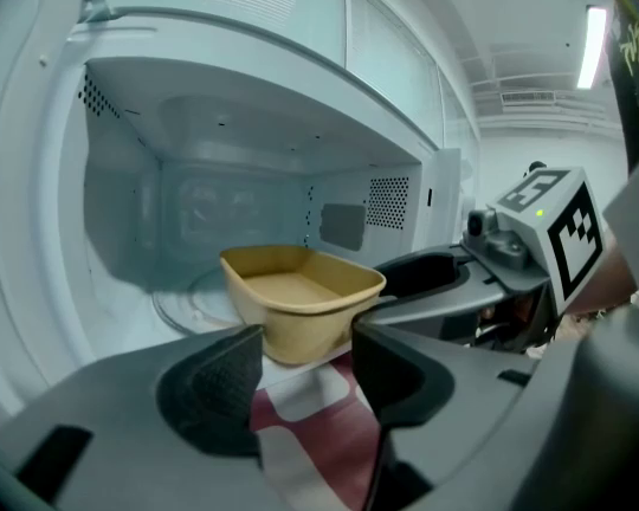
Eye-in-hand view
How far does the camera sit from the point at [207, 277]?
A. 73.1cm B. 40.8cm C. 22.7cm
C
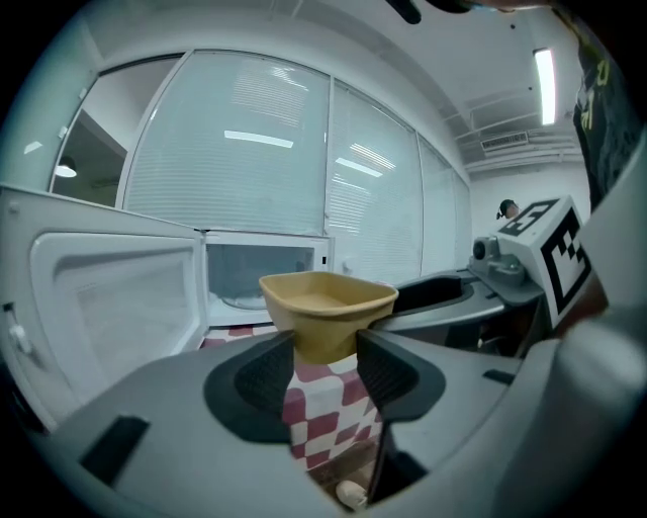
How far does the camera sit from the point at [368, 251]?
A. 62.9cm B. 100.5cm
B
